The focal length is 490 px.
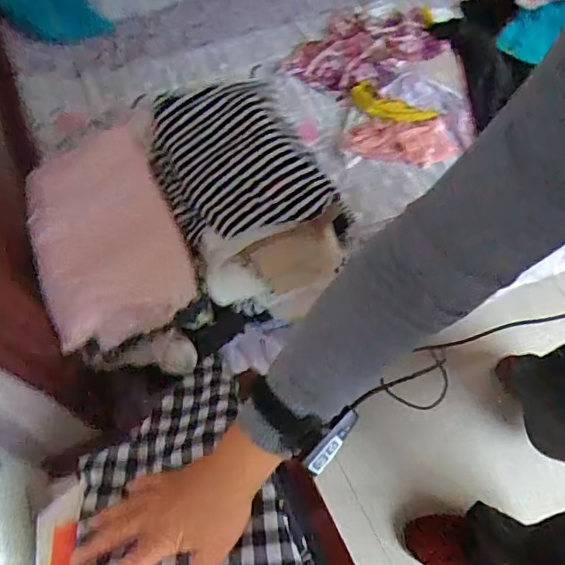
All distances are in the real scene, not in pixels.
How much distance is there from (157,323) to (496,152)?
19.52 inches

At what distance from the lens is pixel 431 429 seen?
120.3 cm

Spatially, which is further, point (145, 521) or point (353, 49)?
point (353, 49)

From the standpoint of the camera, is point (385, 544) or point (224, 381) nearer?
point (224, 381)

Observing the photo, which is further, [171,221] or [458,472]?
[458,472]

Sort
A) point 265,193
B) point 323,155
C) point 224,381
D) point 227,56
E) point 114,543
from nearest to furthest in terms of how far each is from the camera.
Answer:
point 114,543, point 224,381, point 265,193, point 323,155, point 227,56

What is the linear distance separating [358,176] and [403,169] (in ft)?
0.316

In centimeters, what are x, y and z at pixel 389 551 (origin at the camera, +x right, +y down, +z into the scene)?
(24.3, 61.0, 112.0)

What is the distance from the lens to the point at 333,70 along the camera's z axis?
1185mm

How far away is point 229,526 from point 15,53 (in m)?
1.184

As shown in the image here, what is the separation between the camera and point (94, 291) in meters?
0.634

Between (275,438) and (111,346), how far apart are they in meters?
0.355

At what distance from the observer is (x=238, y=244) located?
67.3 cm

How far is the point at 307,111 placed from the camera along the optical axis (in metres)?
1.128

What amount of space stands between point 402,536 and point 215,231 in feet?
2.681

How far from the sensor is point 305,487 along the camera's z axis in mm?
559

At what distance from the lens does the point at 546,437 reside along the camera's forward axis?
0.948m

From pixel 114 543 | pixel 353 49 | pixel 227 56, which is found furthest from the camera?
pixel 227 56

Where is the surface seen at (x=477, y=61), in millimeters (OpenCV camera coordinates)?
(473, -537, 1196)

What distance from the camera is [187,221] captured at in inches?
27.73

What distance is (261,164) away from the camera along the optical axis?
2.246ft

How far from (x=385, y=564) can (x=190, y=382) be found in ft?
2.662

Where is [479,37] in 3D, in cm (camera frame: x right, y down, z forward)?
(45.9, -57.2, 115.3)
